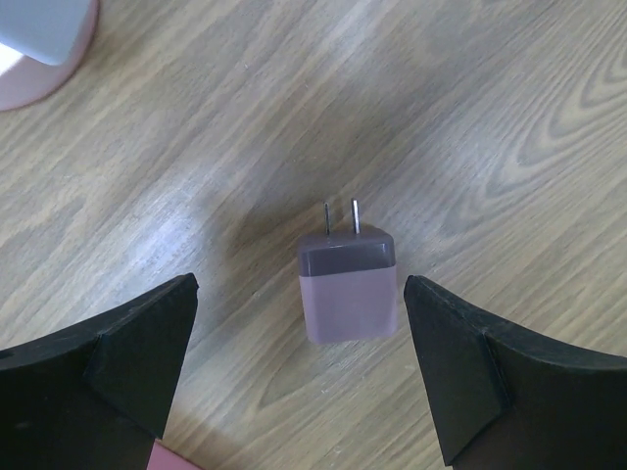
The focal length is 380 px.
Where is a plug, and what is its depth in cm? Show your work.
Pixel: (347, 268)
Endpoints: (300, 275), (395, 265)
Size in the image = √((395 − 300)² + (275 − 265)²) = 96 px
Physical size ≈ 4.0 cm
Depth = focal length × physical size / size in the image = 380 × 4.0 / 96 = 15.8 cm
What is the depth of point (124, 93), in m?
0.164
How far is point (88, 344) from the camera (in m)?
0.082
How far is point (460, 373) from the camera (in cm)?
9.6
